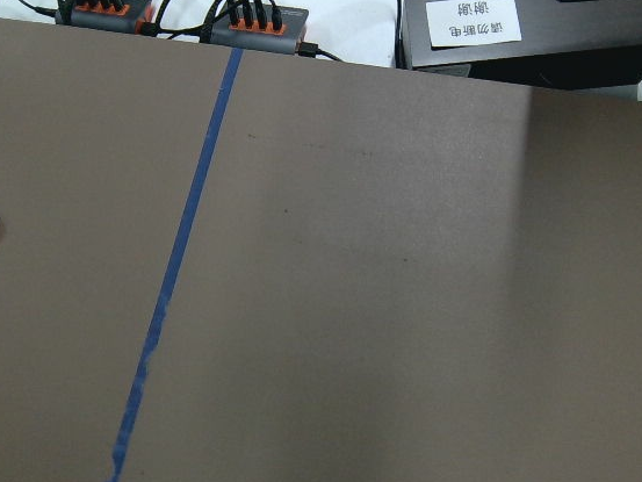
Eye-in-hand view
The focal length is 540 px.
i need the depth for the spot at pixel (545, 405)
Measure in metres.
about 0.368 m
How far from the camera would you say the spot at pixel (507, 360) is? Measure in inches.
about 14.9 in
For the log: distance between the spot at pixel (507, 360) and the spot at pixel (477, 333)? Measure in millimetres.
about 27 mm
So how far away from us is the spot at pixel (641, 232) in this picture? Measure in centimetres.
about 39.3 cm
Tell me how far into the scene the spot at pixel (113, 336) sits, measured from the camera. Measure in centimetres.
about 40.8 cm
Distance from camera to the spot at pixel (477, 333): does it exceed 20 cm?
yes
